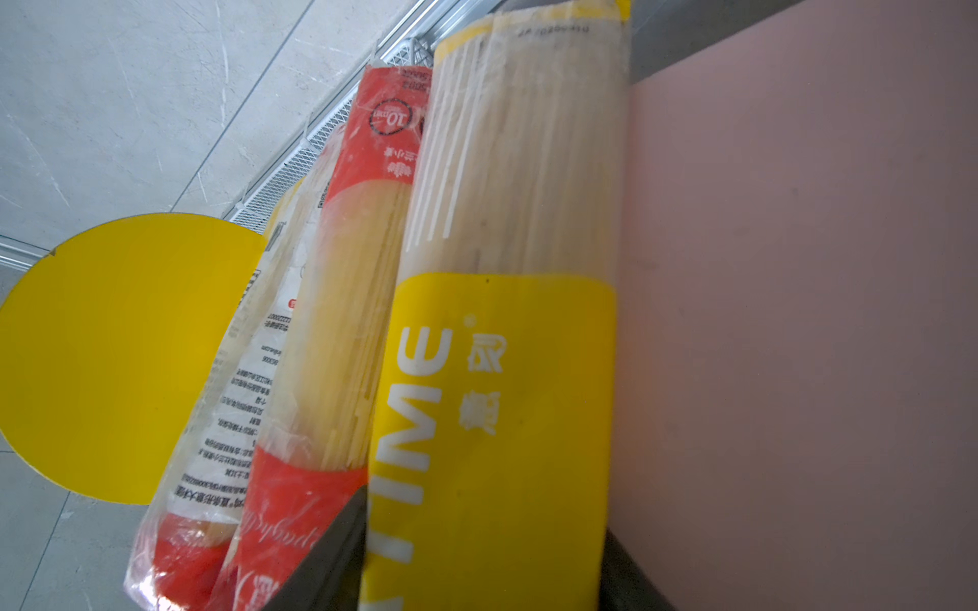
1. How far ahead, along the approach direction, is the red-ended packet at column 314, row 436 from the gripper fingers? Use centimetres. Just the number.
2.7
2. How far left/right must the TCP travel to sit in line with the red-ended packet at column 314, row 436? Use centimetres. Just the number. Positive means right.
-5.3
